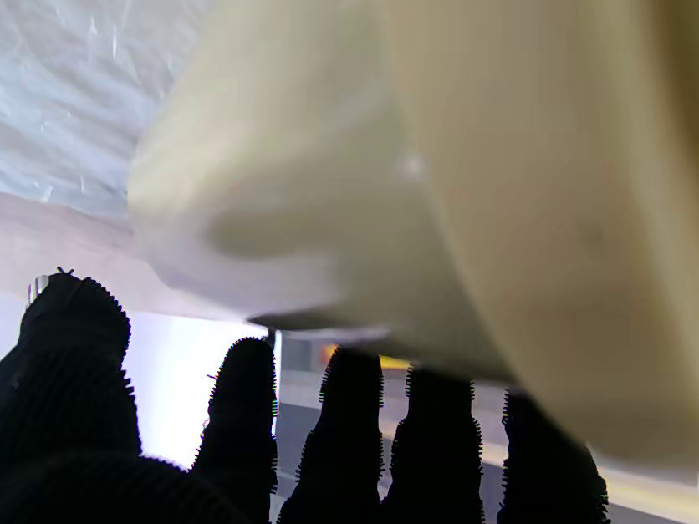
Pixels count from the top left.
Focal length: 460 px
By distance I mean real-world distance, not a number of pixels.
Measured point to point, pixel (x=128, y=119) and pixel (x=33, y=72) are 3 centimeters apart.
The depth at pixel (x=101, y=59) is 13 centimeters.
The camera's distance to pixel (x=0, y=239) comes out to 34 centimeters.
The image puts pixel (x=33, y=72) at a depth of 14 centimeters.
